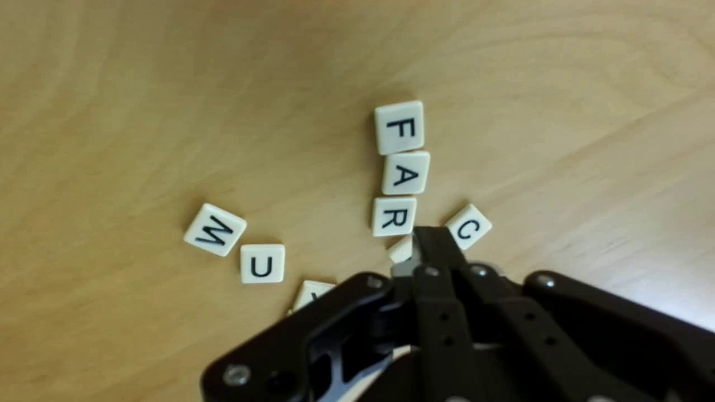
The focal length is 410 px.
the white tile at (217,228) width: 0.7 inches
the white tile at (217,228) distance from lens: 6.4 inches
